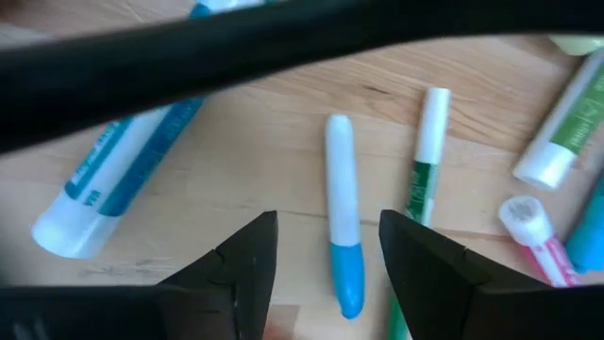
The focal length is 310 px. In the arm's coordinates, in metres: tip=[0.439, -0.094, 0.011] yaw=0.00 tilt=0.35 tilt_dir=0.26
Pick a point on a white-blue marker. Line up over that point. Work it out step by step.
White-blue marker: at (343, 217)
Where the gripper would land: (315, 209)
Offset right in the image ≈ 0.009 m
Offset up in the image ≈ -0.001 m
Image right, in the arm's axes = (cos(yaw), sin(yaw)) = (cos(0.00), sin(0.00)) = (1.000, 0.000)
Image up, in the arm's axes = (-sin(yaw), cos(yaw)) = (0.000, 1.000)
Move = offset right × image right + offset up × image up = 0.009 × (1.000, 0.000) + (-0.001) × (0.000, 1.000) = (0.009, -0.001) m
Goal = tip + move = (0.439, -0.094) + (0.009, -0.001) = (0.448, -0.095) m
Length of the move = √(0.009² + (-0.001)²) = 0.009 m
Already lined up (within 0.02 m)? 0.009 < 0.02, so yes
